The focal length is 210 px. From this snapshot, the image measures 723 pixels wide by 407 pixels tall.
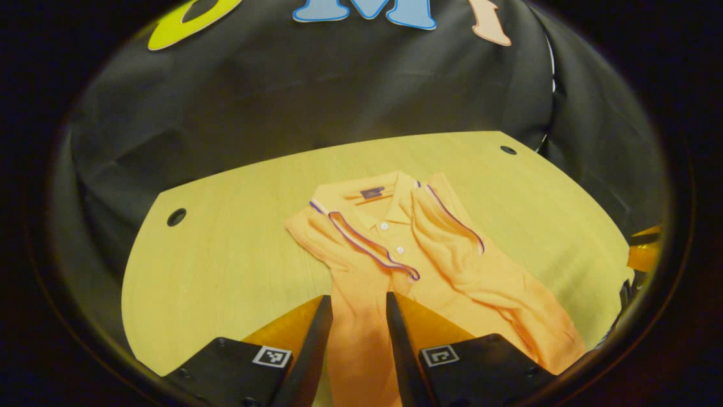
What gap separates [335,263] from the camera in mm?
240

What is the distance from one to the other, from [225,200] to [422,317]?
1.300 feet

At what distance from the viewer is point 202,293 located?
192 mm

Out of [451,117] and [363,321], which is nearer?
[363,321]

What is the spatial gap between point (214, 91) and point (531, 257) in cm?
68.3

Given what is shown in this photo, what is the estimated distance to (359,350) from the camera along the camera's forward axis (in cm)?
14.8

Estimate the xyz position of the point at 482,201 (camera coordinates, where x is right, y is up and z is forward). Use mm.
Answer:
(214, 5, 321)

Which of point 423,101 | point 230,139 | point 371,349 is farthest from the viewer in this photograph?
point 423,101

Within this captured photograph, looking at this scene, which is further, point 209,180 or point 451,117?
point 451,117

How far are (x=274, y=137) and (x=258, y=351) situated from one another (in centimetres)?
47.8

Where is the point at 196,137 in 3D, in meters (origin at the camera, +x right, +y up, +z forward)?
(-0.388, 0.182, 0.348)

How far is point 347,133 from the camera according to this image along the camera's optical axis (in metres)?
0.49

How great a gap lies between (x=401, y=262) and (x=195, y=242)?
1.080 feet

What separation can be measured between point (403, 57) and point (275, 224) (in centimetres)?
49.4

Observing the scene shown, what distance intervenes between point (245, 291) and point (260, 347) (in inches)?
7.06

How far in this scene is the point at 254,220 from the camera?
0.30m

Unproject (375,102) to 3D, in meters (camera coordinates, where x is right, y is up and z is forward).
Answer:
(0.037, 0.284, 0.452)

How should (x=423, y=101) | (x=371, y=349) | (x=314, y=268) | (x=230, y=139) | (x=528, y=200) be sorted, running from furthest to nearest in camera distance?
(x=423, y=101) > (x=230, y=139) > (x=528, y=200) > (x=314, y=268) > (x=371, y=349)

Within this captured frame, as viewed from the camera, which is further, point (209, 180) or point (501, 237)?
point (209, 180)

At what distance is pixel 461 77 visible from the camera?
432mm

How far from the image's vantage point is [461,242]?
22.4cm

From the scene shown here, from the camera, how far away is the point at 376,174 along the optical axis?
39.8 cm

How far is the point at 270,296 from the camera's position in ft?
0.65
